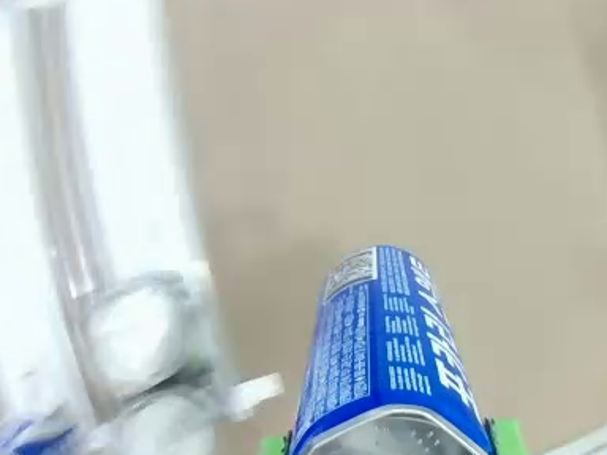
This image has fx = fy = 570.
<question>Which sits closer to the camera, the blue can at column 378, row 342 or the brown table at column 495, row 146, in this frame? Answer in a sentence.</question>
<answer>In the comparison between the blue can at column 378, row 342 and the brown table at column 495, row 146, the closer to the camera is the blue can.</answer>
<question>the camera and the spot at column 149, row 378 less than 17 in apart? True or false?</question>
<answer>True.</answer>
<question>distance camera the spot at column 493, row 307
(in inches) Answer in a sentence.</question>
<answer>From the viewpoint of this photo, the spot at column 493, row 307 is 18.1 in away.</answer>
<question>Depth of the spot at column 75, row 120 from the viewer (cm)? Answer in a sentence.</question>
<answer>From the lens, the spot at column 75, row 120 is about 42.9 cm away.</answer>
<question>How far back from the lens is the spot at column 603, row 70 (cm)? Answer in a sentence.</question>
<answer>The distance from the camera to the spot at column 603, row 70 is 48.9 cm.</answer>
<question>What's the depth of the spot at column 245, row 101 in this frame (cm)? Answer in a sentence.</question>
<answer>The z-distance from the camera to the spot at column 245, row 101 is 44.8 cm.</answer>
